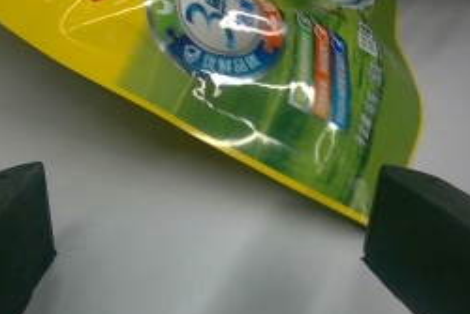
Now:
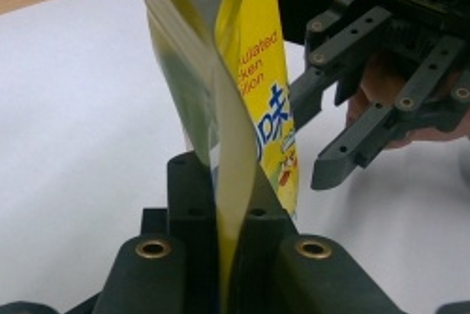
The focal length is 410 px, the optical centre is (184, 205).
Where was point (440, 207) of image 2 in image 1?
out of view
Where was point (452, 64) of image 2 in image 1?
out of view
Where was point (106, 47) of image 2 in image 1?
out of view
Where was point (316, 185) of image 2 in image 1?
moved
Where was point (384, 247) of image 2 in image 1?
out of view
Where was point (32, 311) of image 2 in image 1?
on the gripper
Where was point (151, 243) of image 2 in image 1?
on the gripper
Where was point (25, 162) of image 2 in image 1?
out of view
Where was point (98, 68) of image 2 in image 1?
out of view
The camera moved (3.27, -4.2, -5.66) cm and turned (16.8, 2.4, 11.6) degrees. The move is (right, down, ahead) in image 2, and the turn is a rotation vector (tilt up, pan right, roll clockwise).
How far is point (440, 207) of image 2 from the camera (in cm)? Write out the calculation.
Same point in image 1: out of view, so can't triangulate
Depth by eye ≈ 30.2 cm
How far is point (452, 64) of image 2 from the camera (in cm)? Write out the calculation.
Same point in image 1: out of view, so can't triangulate
Depth by eye ≈ 17.9 cm
